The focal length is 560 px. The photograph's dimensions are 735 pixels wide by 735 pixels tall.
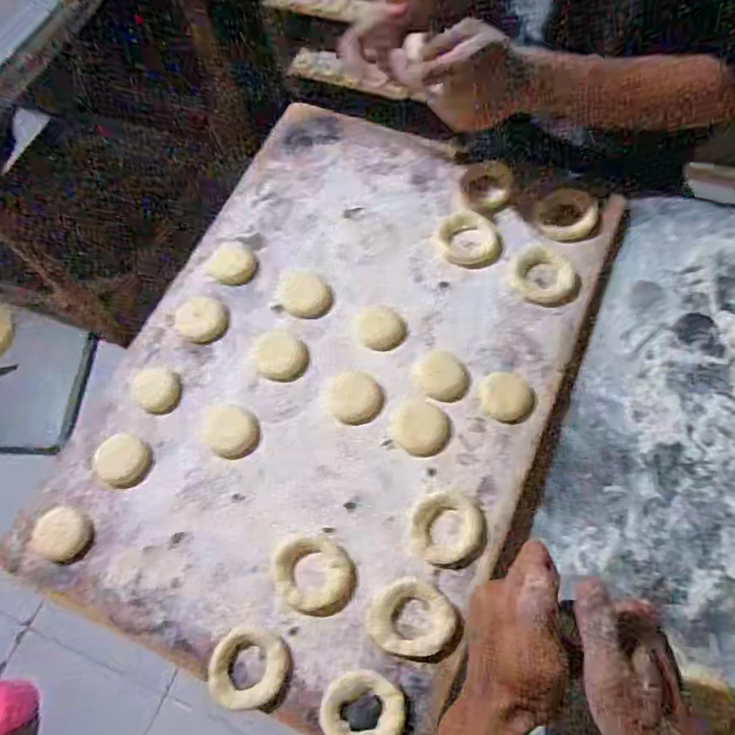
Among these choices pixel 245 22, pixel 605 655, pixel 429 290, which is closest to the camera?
pixel 605 655

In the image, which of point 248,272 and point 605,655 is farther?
point 248,272

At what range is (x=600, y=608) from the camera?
32.2cm

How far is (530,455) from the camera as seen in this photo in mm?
520

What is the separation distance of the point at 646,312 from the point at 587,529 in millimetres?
246

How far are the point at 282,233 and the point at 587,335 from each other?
354 millimetres

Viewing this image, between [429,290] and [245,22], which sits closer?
[429,290]

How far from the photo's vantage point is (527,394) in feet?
1.747

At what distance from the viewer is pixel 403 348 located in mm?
574

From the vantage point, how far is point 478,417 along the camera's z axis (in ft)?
1.756

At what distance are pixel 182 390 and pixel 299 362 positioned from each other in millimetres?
122

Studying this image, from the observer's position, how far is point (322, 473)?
52.6 centimetres

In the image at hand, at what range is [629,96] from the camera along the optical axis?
0.595 m

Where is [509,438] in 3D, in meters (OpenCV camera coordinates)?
(0.133, 0.067, 0.521)

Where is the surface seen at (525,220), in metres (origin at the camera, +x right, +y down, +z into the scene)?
(0.176, -0.163, 0.630)

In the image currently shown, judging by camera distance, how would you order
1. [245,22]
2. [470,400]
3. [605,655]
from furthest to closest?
[245,22] → [470,400] → [605,655]

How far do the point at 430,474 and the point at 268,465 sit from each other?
0.502 ft

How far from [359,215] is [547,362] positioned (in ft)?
0.900

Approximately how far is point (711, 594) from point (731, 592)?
0.053 ft

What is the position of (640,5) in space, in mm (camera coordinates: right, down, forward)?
(262, -347, 549)

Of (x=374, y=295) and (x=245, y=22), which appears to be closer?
(x=374, y=295)

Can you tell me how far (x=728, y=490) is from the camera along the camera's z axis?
500mm

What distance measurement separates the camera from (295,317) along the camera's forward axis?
23.66 inches
